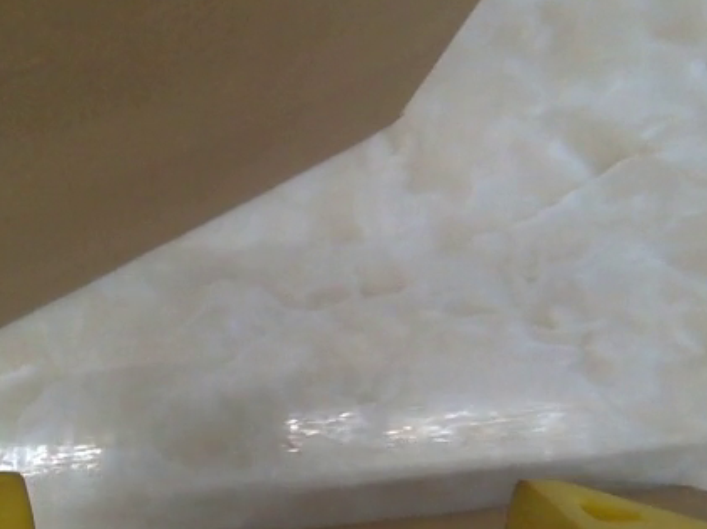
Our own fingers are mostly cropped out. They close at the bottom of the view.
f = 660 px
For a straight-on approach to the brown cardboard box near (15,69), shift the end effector 42 mm to the left and 54 mm up.
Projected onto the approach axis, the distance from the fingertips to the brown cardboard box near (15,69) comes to 42 mm.
